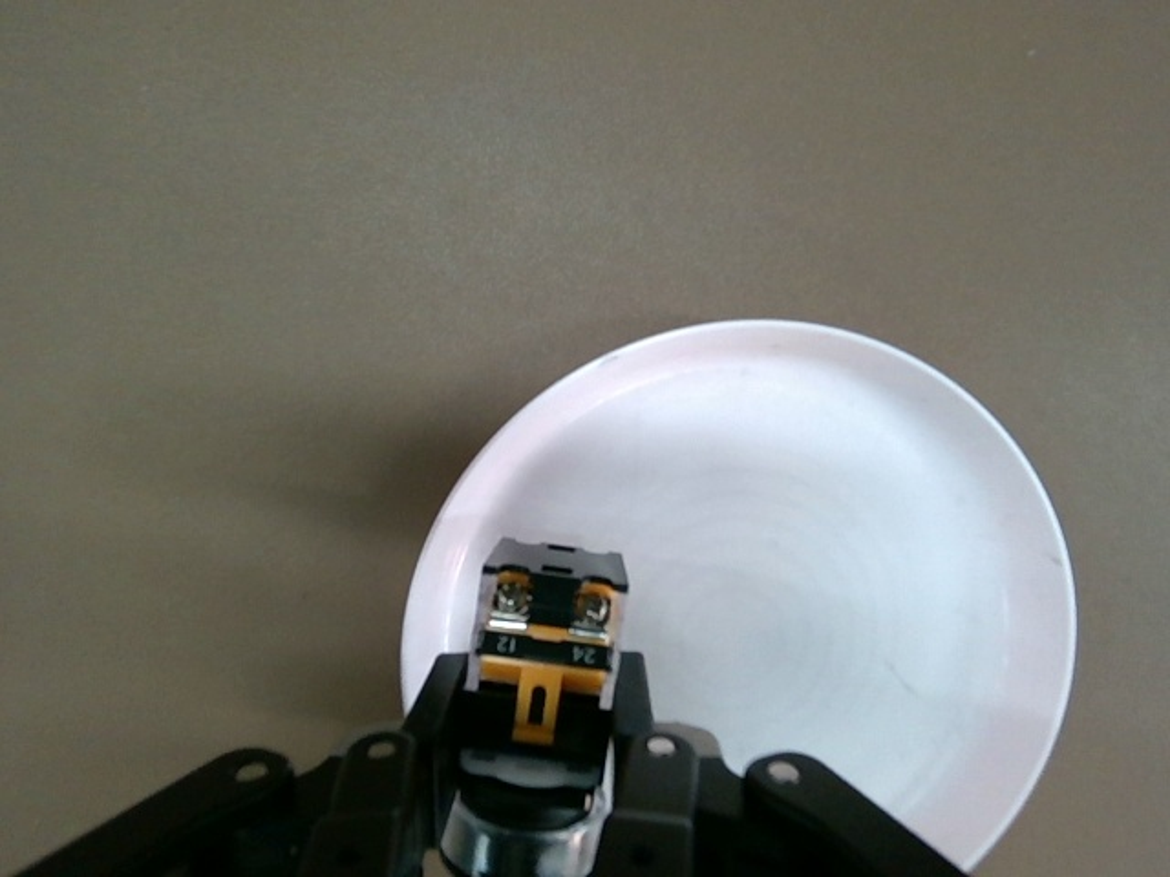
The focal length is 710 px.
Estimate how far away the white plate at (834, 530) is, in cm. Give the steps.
Real size: about 17.6 cm
Edge pixels: (468, 471), (1073, 648)
Size in the image = sqrt((1073 - 468)^2 + (648 - 471)^2) = 630 px
Depth = focal length * real size / size in the image = 710 * 17.6 / 630 = 19.8 cm
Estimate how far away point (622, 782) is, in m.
0.11
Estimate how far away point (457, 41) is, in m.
0.18
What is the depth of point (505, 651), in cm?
13.6
